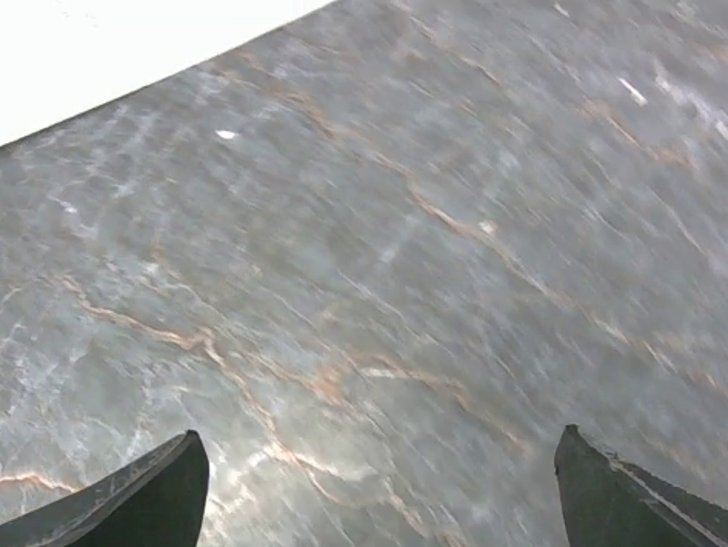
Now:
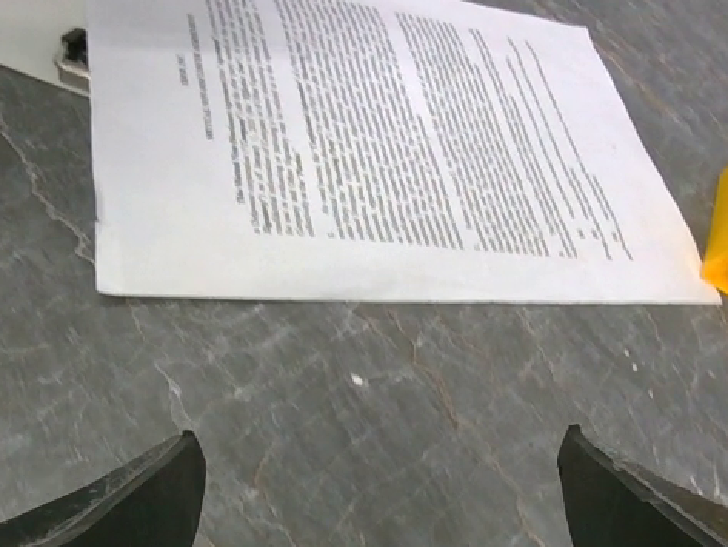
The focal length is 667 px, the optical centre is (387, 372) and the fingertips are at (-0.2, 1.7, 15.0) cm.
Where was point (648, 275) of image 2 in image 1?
out of view
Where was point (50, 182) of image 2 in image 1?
out of view
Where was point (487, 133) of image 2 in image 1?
out of view
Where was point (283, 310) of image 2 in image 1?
[144, 100]
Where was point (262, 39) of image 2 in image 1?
out of view
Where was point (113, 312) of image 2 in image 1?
[6, 167]
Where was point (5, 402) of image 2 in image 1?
out of view
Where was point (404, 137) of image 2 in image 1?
out of view
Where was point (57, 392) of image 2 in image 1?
out of view
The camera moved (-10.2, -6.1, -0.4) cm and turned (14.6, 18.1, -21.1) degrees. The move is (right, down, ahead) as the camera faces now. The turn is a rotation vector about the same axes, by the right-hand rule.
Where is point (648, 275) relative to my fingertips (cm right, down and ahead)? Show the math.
In image 1: out of view, so can't triangulate
Depth: about 33.0 cm
Right of the camera = (x - centre x) * depth / focal length = (648 - 387) * 33.0 / 667 = 12.9 cm
Down from the camera = (y - centre y) * depth / focal length = (275 - 372) * 33.0 / 667 = -4.8 cm
From the fingertips = (right, down, depth) - fingertips = (12.9, -4.8, 33.0) - (-0.2, 1.7, 15.0) = (13.1, -6.5, 18.0) cm
Between the fingers? no
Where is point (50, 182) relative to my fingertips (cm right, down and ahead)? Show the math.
In image 1: out of view, so can't triangulate
Depth: about 24.1 cm
Right of the camera = (x - centre x) * depth / focal length = (50 - 387) * 24.1 / 667 = -12.2 cm
Down from the camera = (y - centre y) * depth / focal length = (182 - 372) * 24.1 / 667 = -6.9 cm
From the fingertips = (right, down, depth) - fingertips = (-12.2, -6.9, 24.1) - (-0.2, 1.7, 15.0) = (-12.0, -8.6, 9.1) cm
Between the fingers? no
